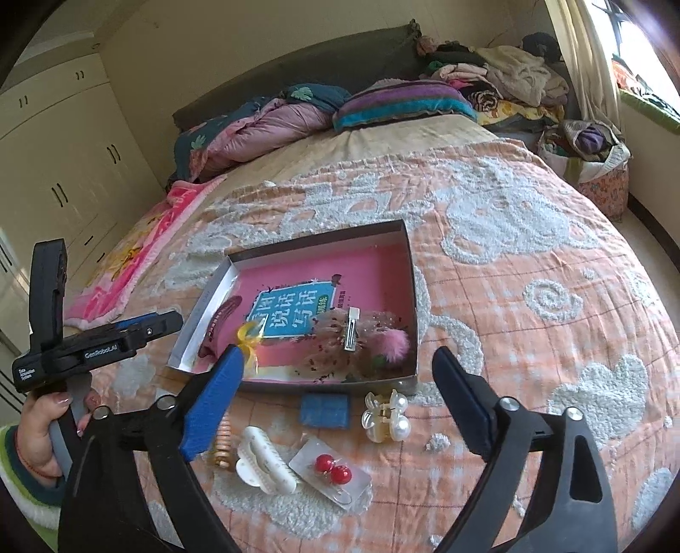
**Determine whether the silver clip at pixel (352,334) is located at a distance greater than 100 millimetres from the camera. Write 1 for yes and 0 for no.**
1

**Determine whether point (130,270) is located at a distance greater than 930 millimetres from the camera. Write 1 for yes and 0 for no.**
0

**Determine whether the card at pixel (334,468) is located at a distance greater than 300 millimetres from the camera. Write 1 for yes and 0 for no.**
0

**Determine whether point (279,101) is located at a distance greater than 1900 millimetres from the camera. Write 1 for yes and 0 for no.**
0

